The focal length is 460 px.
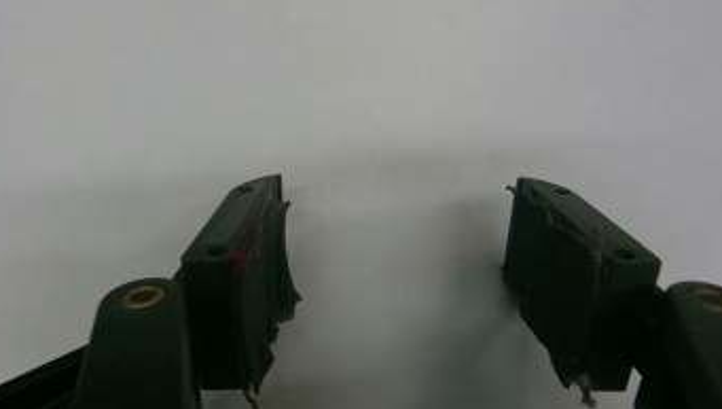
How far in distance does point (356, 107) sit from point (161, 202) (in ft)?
0.217

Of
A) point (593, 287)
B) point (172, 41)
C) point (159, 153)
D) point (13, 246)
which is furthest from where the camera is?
point (172, 41)

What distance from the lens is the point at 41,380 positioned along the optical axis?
0.062 m

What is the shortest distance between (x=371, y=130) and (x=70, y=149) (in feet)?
0.289

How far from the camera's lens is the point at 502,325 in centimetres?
11.2

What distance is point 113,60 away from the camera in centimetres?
15.2

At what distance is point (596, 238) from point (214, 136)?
4.40 inches

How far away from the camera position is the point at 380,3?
0.166 meters

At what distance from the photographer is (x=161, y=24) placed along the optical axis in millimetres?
160

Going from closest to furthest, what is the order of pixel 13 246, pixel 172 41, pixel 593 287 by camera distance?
pixel 593 287
pixel 13 246
pixel 172 41

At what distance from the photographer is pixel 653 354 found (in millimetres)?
70

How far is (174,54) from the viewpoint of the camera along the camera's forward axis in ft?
0.508

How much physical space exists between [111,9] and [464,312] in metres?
0.156

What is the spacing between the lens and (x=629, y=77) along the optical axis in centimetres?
15.6

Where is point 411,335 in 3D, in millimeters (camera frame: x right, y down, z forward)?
(14, 35, 123)

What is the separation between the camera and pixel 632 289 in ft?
0.234

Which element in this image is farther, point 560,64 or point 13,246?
point 560,64

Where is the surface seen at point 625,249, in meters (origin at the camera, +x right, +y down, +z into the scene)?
(0.042, 0.007, 0.073)

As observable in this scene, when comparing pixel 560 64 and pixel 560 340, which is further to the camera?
pixel 560 64

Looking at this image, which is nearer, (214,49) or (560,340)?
(560,340)

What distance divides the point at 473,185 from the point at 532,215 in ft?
0.153

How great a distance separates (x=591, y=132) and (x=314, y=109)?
90 mm

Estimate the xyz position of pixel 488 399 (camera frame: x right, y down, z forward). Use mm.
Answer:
(32, 50, 118)
